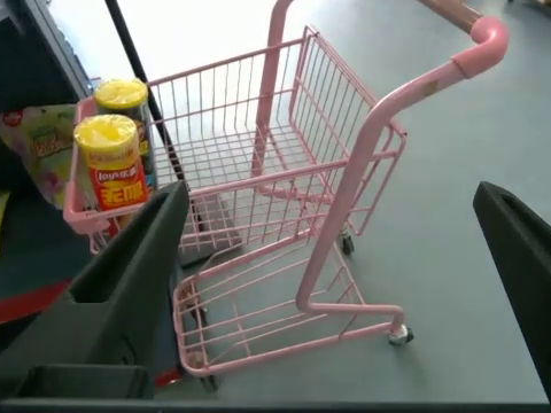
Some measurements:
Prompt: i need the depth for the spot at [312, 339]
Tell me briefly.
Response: The spot at [312, 339] sits about 1.094 m away.

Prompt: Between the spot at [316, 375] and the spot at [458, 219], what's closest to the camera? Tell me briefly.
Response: It looks like the spot at [316, 375] is nearer.

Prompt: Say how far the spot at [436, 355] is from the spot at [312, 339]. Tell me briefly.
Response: Looks like 0.362 m.

